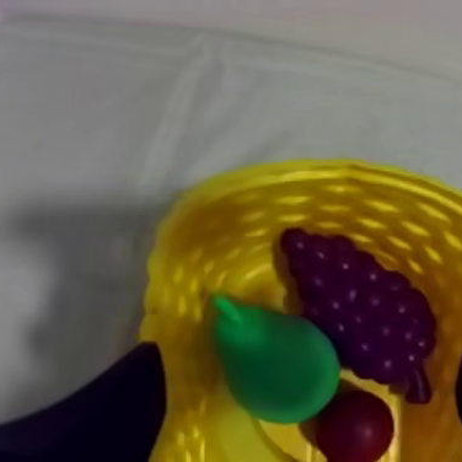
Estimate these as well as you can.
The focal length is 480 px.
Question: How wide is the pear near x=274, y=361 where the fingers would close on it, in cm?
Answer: 7.4 cm

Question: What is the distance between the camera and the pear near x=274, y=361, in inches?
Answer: 10.3 in

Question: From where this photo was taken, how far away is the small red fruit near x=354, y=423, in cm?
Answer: 25.9 cm

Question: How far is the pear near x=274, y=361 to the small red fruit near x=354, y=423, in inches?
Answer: 2.3 in

